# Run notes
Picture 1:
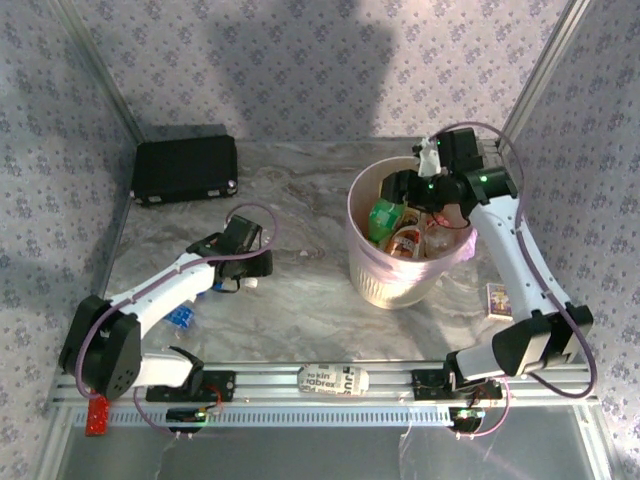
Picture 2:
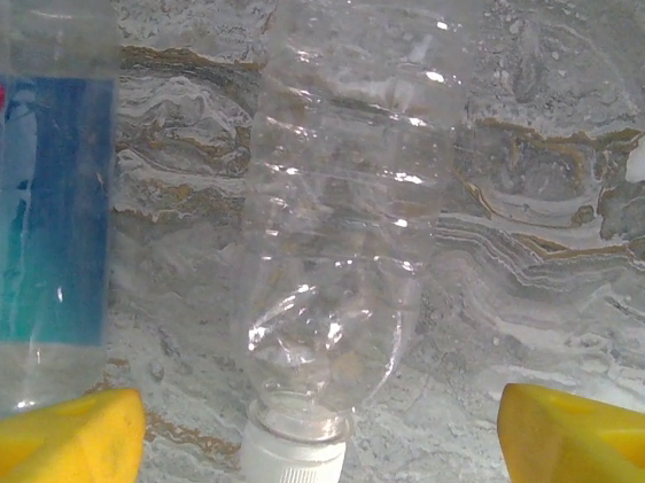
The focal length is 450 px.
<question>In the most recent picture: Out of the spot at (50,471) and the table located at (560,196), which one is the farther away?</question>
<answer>The table located at (560,196)</answer>
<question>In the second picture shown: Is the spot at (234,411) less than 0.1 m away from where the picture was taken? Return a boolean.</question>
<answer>False</answer>
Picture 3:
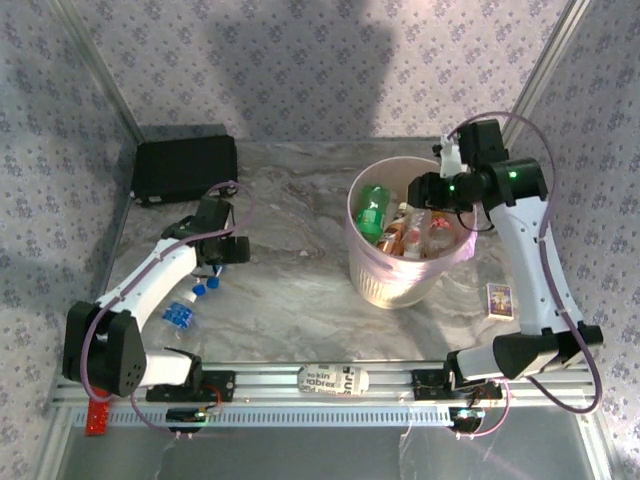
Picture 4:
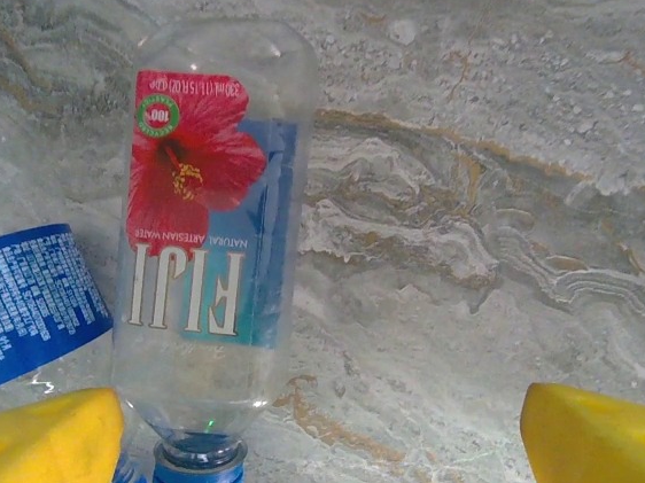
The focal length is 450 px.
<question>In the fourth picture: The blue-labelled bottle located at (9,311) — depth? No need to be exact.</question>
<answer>0.13 m</answer>
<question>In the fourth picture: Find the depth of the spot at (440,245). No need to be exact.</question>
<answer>0.18 m</answer>
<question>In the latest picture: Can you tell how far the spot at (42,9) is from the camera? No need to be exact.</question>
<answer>0.18 m</answer>
